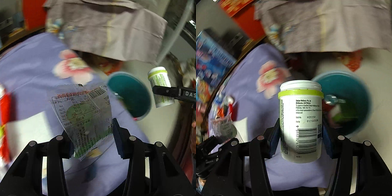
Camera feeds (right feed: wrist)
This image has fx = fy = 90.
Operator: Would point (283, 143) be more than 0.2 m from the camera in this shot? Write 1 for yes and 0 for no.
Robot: 0
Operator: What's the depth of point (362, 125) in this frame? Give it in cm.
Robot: 19.8
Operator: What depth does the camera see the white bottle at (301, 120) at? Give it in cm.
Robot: 8.6
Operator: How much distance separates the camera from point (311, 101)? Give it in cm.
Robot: 9.0
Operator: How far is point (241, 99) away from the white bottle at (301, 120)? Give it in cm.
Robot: 40.0
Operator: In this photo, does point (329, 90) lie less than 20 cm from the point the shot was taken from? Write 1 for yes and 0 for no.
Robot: 0
